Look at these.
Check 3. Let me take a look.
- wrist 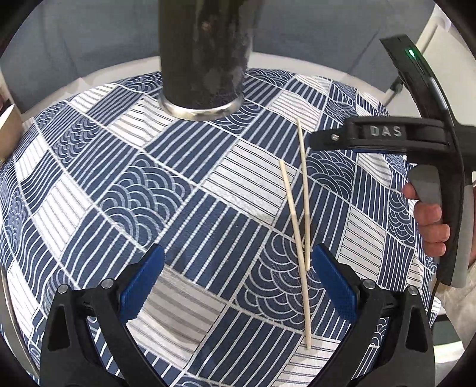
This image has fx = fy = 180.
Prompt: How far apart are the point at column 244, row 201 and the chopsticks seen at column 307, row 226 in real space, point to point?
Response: 2.5 in

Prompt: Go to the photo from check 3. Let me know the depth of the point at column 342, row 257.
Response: 6.1 in

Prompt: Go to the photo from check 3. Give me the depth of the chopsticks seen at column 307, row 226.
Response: 6.4 in

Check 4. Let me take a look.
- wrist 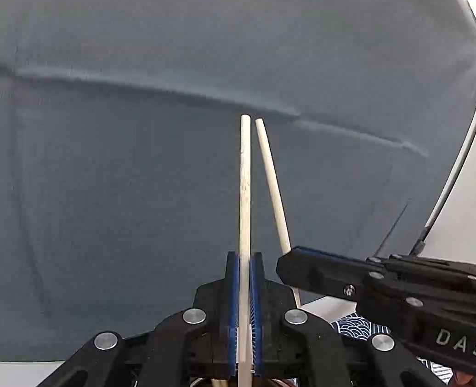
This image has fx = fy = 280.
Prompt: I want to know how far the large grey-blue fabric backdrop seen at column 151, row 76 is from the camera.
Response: 6.0 in

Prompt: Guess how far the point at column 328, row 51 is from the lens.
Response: 8.1 in

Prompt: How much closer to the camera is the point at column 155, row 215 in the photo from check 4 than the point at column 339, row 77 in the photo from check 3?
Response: 6.9 in

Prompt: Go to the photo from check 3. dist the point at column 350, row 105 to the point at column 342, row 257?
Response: 12.5 in

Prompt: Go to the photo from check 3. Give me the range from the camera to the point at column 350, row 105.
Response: 11.8 in

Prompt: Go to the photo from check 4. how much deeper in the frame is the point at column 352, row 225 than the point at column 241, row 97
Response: 7.4 in

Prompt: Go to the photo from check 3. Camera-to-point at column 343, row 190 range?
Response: 7.5 in

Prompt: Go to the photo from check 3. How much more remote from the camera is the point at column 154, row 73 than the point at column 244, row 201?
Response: 2.6 in

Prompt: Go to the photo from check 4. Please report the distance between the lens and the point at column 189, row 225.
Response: 9.0 in

